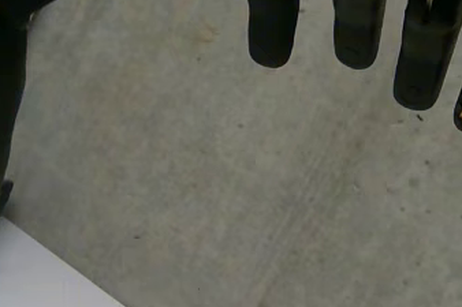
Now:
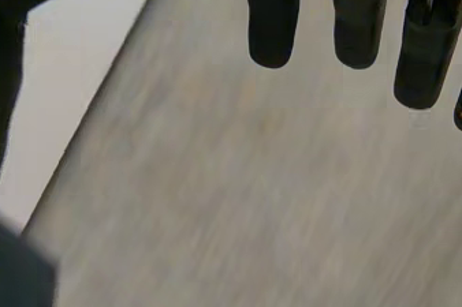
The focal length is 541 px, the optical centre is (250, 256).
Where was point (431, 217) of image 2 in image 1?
[345, 108]
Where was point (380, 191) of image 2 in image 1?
[303, 88]
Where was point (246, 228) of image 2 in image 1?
[190, 129]
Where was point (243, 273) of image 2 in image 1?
[190, 168]
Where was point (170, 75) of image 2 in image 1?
out of view
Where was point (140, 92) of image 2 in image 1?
[77, 6]
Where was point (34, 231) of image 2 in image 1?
out of view
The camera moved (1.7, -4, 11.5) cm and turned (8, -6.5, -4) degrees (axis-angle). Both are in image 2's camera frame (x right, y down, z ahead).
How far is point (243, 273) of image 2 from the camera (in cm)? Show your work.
Match in image 1: (190, 168)
Lens distortion: small
Without the rotation = (190, 168) rotated by (-8, 6.5, 4) degrees = (256, 243)
Disparity in y = 243 − 273 = -30 px
Pixels from centre = 243 − 256 = -13 px
Depth = (focal length × move down − pixels from centre × move ahead) / disparity = (541 × (-4) − (-13) × 11.5) / (-30) = (-2164 − (-149.5)) / (-30) = -2014.5 / (-30) = 67.2 cm
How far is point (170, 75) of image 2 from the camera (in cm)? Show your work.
Match in image 1: out of view, so can't triangulate
Estimated depth ≈ 79.5 cm
